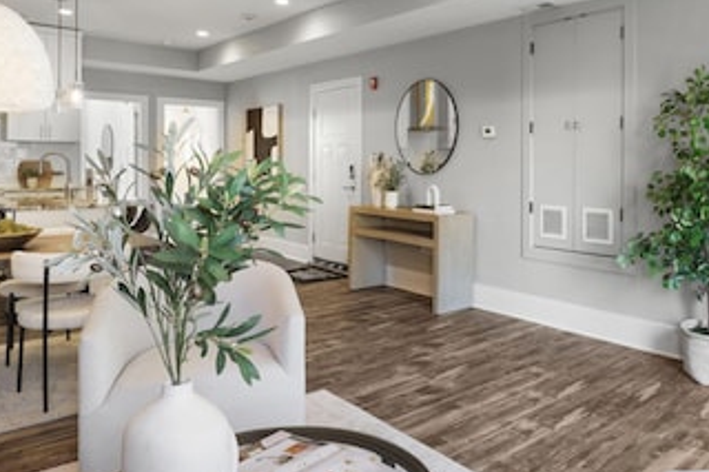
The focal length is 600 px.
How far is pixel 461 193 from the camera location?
5.24m

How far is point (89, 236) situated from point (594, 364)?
3.12m

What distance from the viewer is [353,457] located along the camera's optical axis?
1634 mm

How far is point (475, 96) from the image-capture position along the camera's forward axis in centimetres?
497

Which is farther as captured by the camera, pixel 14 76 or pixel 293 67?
pixel 293 67

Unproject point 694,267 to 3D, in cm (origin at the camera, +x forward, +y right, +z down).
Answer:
(316, 196, 19)

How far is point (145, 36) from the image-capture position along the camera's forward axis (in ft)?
24.3

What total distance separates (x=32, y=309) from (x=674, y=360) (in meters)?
3.66

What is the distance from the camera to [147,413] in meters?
1.36

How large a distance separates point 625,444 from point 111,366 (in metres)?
2.10

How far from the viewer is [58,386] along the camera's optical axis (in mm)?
3714

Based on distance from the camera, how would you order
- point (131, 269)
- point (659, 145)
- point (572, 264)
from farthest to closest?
point (572, 264) → point (659, 145) → point (131, 269)

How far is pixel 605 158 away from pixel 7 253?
3.61 metres

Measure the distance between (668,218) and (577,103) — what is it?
3.65 feet

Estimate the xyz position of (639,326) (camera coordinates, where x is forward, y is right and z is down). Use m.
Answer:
(3.83, 1.93, 0.62)

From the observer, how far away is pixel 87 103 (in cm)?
819

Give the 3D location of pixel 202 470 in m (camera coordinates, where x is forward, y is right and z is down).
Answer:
(1.31, -0.27, 0.44)

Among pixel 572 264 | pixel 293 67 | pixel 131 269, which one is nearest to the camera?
pixel 131 269

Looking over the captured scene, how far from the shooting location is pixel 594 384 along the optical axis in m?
3.28

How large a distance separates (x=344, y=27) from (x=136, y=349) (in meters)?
3.54

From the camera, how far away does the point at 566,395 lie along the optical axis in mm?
3163

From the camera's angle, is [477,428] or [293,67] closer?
[477,428]

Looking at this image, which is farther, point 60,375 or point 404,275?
point 404,275
